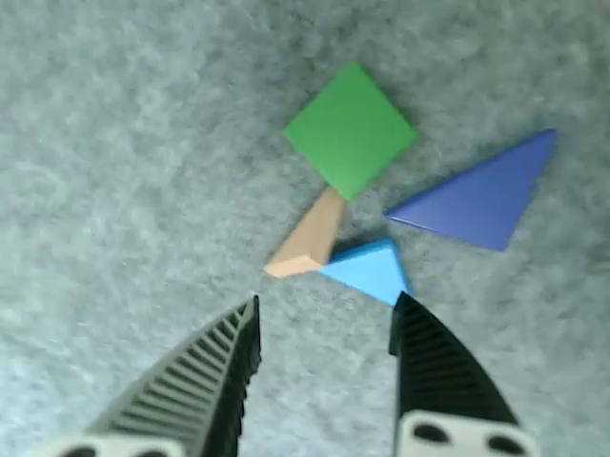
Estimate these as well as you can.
### Cropping away the half of the image with the dark blue triangle at pixel (477, 207), which half would be kept, right or left?
A. right
B. left
B.

### In pixel coordinates, is x of the light blue triangle at pixel (369, 267) minus x of the dark blue triangle at pixel (477, 207) negative or positive?
A. positive
B. negative
B.

